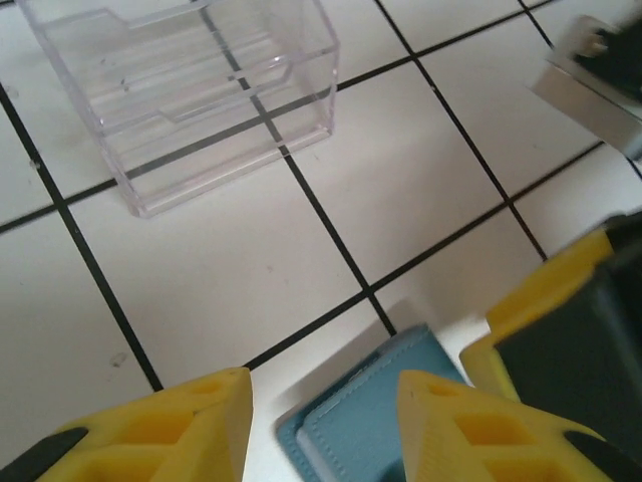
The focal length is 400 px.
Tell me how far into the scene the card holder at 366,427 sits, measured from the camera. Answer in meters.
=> 0.158 m.
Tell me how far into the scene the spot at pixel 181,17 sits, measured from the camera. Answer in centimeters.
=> 20.1 cm.
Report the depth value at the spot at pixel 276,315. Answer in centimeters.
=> 17.8 cm.
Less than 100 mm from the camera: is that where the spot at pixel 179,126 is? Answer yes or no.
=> No.
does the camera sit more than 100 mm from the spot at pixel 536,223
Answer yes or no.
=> Yes.
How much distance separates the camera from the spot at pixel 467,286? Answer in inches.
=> 8.0 in.
